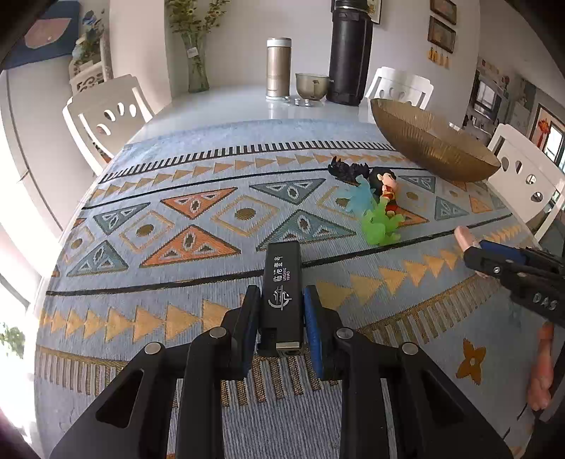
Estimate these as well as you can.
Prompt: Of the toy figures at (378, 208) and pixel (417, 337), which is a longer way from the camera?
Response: The toy figures at (378, 208)

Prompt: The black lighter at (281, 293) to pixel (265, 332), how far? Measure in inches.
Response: Around 1.0 inches

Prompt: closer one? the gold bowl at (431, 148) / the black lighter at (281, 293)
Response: The black lighter

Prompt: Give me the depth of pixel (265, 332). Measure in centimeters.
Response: Around 10.2 centimeters

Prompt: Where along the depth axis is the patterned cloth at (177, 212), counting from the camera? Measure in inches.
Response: Around 7.7 inches

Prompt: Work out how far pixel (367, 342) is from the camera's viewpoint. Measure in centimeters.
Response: Around 6.8 centimeters

